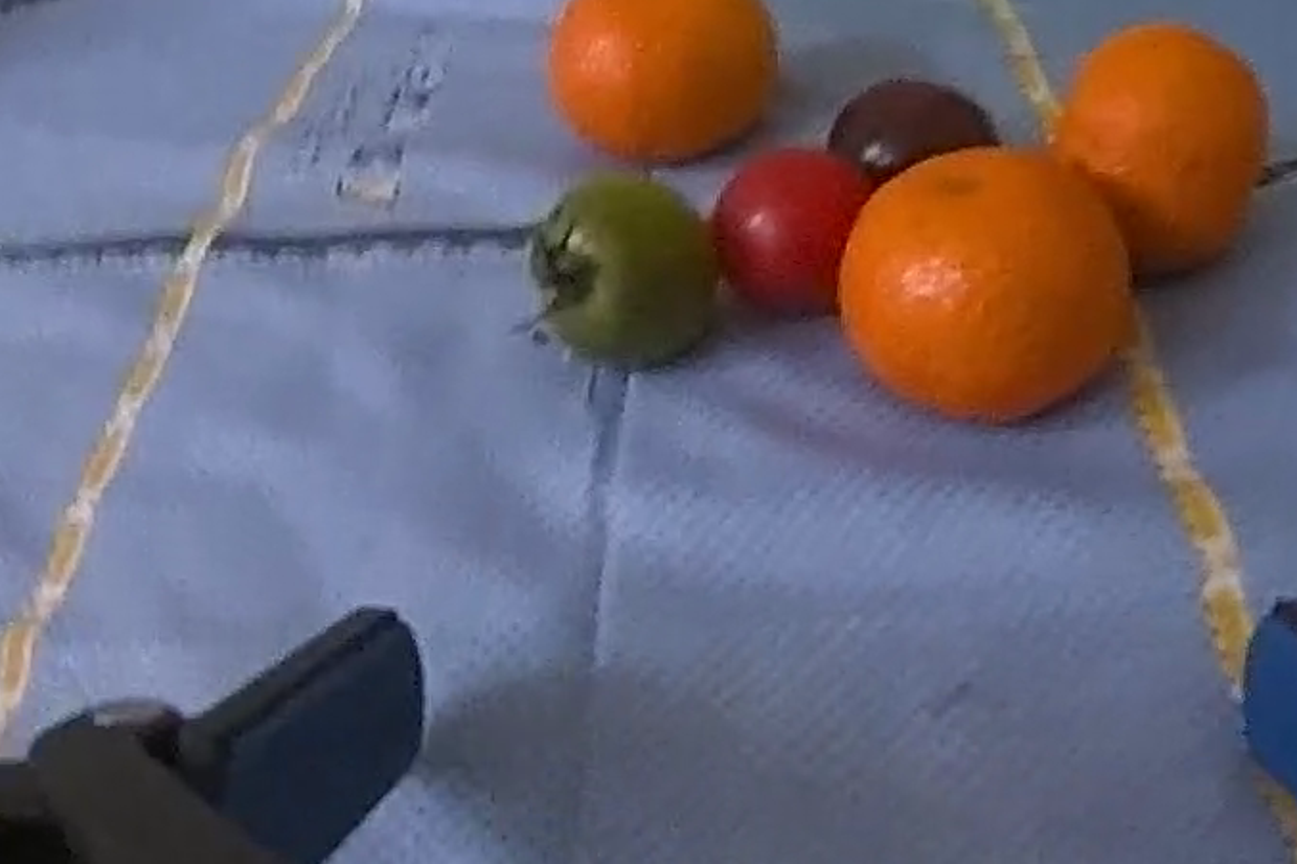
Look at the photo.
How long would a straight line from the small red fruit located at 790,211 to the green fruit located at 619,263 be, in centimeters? It comes to 2.5 cm.
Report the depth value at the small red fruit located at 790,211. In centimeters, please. About 20.3 cm.
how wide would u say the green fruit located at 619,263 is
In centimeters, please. That'd be about 2.6 cm.
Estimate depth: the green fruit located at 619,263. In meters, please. It's about 0.196 m away.
